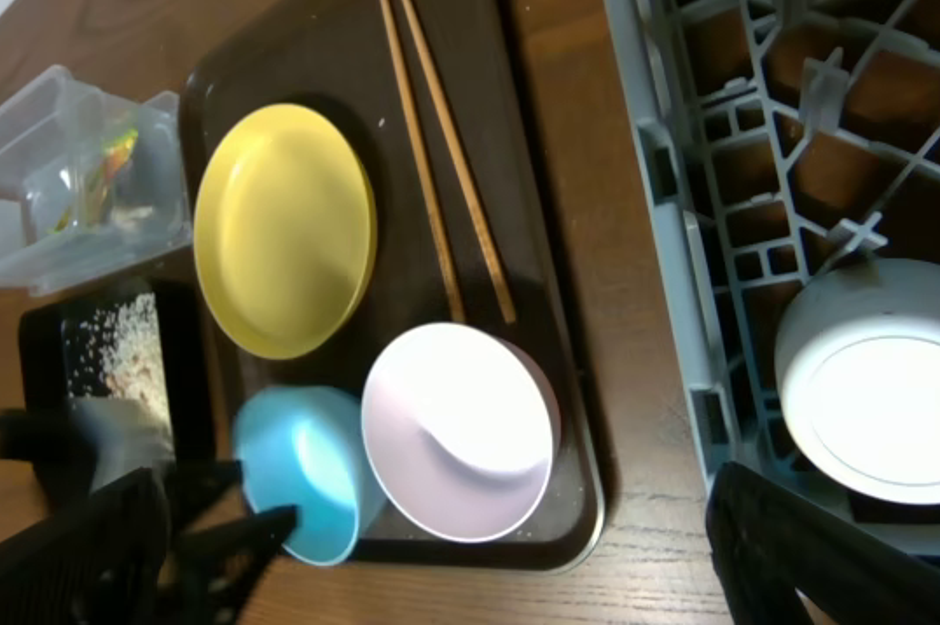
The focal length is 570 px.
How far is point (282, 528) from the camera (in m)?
0.31
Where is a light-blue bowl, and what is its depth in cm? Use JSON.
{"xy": [297, 426], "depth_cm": 39.6}
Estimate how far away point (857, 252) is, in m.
0.23
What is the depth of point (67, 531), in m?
0.07
